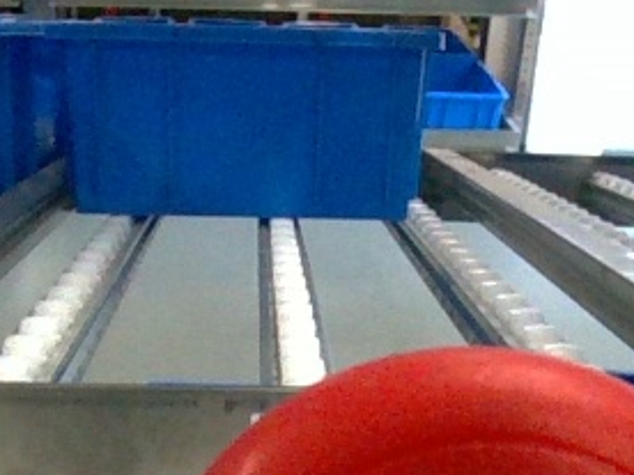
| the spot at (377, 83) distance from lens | 34.2 in |
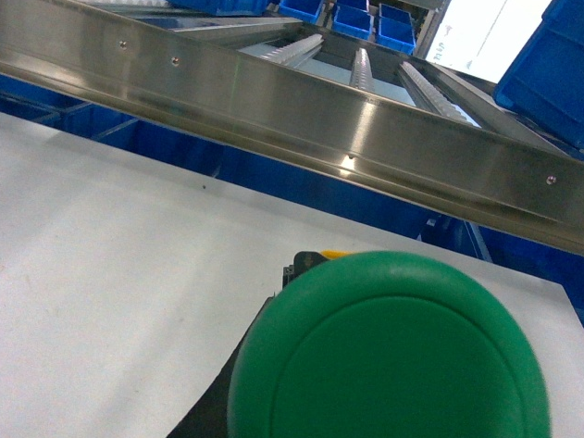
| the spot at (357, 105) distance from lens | 15.0 in |
